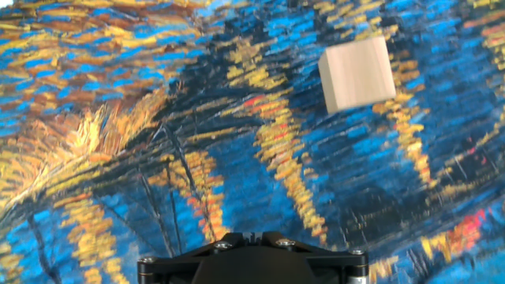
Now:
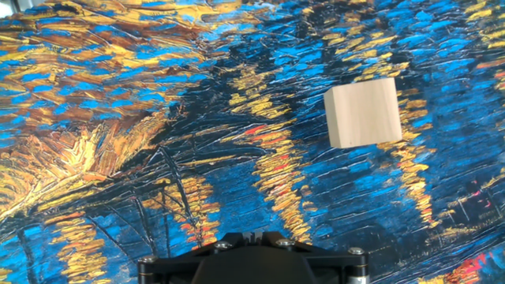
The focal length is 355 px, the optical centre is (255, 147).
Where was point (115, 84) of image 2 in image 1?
[116, 64]
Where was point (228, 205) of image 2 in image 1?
[231, 177]
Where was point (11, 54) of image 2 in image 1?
[13, 42]
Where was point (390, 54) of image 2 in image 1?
[379, 19]
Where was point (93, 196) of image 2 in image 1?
[99, 176]
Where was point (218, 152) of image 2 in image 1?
[218, 126]
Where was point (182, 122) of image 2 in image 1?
[182, 98]
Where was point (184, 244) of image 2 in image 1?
[190, 218]
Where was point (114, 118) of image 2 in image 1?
[116, 98]
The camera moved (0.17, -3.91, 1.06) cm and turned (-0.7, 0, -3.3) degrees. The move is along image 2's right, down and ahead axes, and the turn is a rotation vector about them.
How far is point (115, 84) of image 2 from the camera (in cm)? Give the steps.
Match in image 1: (116, 64)
Lens distortion: small
Without the rotation = (116, 64) rotated by (0.7, 0, 3.3) degrees = (121, 52)
Parallax in y = 52 − 84 = -32 px
Pixels from centre = 52 − 147 = -95 px
Depth = (focal length × move down − pixels from centre × move ahead) / parallax = (355 × (-3.91) − (-95) × 1.06) / (-32) = (-1388.05 − (-100.7)) / (-32) = -1287.35 / (-32) = 40.2 cm
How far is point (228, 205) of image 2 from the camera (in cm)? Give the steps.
Match in image 1: (231, 177)
Lens distortion: small
Without the rotation = (231, 177) rotated by (0.7, 0, 3.3) degrees = (229, 171)
Parallax in y = 171 − 205 = -34 px
Pixels from centre = 171 − 147 = 24 px
Depth = (focal length × move down − pixels from centre × move ahead) / parallax = (355 × (-3.91) − 24 × 1.06) / (-34) = (-1388.05 − 25.44) / (-34) = -1413.49 / (-34) = 41.6 cm
